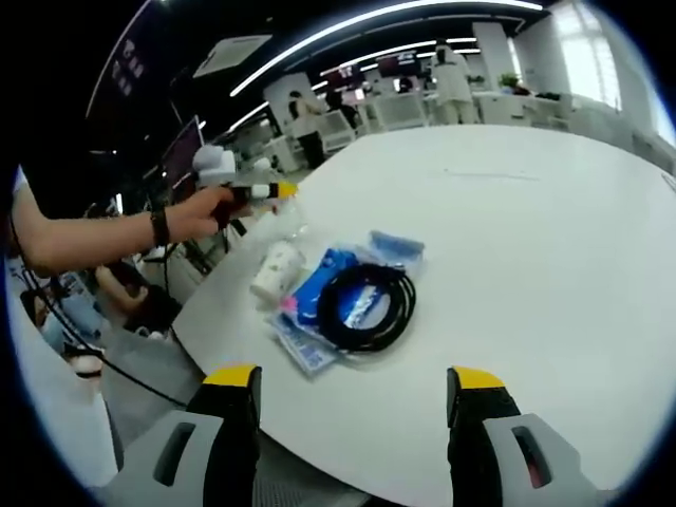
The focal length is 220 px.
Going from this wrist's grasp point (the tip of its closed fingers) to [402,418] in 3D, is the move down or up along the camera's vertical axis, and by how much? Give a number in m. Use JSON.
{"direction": "down", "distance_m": 0.086}

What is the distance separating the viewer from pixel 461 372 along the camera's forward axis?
0.089 metres

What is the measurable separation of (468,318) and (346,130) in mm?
2815

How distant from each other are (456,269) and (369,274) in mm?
115

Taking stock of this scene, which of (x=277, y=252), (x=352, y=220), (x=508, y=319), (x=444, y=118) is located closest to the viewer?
(x=508, y=319)

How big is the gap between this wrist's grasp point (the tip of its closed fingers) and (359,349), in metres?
0.093

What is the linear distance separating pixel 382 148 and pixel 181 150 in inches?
28.33

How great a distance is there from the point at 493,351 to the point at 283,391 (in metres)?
0.234

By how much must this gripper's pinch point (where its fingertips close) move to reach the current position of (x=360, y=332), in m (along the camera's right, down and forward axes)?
(0.003, 0.016, 0.103)

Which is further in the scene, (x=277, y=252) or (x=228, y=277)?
(x=228, y=277)

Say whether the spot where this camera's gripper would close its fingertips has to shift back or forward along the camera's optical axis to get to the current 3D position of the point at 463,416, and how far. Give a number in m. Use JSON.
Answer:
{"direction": "back", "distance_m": 0.066}

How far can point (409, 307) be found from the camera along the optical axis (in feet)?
0.744

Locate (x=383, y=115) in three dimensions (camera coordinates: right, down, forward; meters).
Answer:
(0.433, -1.765, 2.197)

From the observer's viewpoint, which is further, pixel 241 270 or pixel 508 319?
pixel 241 270

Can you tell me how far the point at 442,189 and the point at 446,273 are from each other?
0.232 metres

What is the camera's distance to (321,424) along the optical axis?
0.185 meters

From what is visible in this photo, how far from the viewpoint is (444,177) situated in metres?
0.450

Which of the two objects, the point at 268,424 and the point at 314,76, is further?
the point at 314,76

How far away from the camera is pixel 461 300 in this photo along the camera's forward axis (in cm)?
23.3

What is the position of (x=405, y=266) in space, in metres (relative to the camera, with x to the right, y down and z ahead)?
(0.073, 0.002, 0.275)

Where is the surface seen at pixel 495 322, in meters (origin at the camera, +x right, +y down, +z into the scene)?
(0.159, 0.062, 0.195)

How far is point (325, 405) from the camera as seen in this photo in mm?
200

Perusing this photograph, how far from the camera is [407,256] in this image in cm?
28.8

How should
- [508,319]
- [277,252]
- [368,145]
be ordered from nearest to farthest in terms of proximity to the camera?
[508,319], [277,252], [368,145]

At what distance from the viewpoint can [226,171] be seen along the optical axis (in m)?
0.308

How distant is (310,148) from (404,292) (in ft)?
10.499

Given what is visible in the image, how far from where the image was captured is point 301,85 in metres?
3.415
